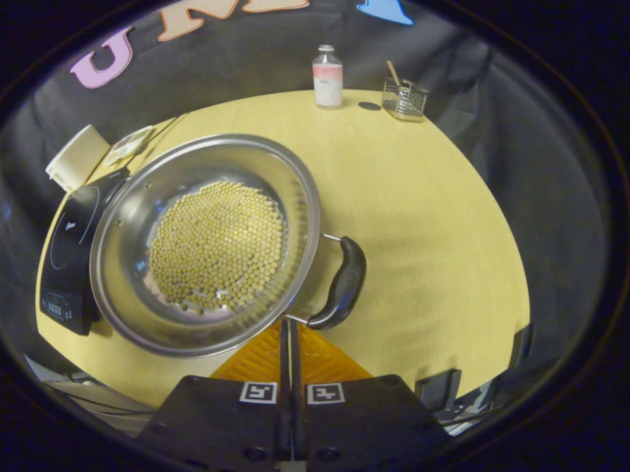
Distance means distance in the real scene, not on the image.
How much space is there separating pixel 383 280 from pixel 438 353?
121 mm

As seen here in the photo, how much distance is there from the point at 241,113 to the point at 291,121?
15.2cm

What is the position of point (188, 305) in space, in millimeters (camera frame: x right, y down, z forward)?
(-138, 87, 190)

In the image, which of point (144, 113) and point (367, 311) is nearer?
point (367, 311)

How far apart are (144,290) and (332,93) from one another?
51.5 cm

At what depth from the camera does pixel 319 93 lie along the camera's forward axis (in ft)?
1.16

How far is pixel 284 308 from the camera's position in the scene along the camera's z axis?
0.456 ft

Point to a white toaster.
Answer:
(75, 157)

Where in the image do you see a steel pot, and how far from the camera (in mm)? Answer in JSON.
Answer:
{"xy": [124, 219], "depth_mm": 197}

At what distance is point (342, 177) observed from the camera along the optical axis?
286 mm

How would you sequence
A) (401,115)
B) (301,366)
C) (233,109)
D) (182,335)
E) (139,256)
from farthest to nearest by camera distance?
(233,109) > (401,115) > (139,256) > (182,335) > (301,366)

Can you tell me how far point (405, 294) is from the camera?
20.5 centimetres

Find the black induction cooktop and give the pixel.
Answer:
(68, 246)

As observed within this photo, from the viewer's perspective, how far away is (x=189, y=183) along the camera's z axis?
25.5 cm

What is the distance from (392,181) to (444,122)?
22.85 inches

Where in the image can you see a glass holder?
(404, 99)

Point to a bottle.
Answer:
(326,77)

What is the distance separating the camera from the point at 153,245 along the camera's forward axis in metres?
0.22

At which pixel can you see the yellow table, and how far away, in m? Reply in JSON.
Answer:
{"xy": [429, 216], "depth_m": 0.253}

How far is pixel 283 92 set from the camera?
0.47m

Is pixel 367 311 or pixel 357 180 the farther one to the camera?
pixel 357 180

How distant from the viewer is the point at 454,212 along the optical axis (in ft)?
0.84

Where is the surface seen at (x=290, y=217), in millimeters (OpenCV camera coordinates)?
(-26, -22, 225)
